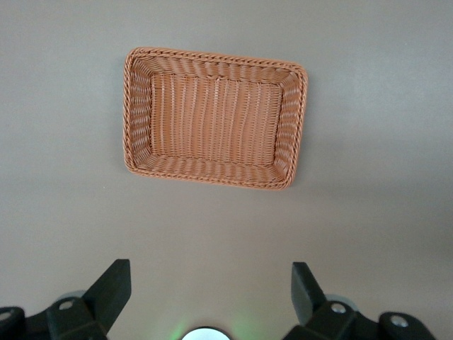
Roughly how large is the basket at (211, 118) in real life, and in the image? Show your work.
True span: about 34.6 cm
Opposite edges: (124, 109), (301, 128)
Apparent span = sqrt((301 - 124)^2 + (128 - 109)^2) = 178 px
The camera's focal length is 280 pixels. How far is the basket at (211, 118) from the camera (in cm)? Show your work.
Depth = focal length * true span / apparent span = 280 * 34.6 / 178 = 54.4 cm
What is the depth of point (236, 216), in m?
0.64
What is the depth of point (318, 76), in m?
0.56
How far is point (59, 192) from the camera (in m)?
0.64
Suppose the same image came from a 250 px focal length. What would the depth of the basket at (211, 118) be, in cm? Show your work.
Depth = focal length * true span / apparent span = 250 * 34.6 / 178 = 48.6 cm
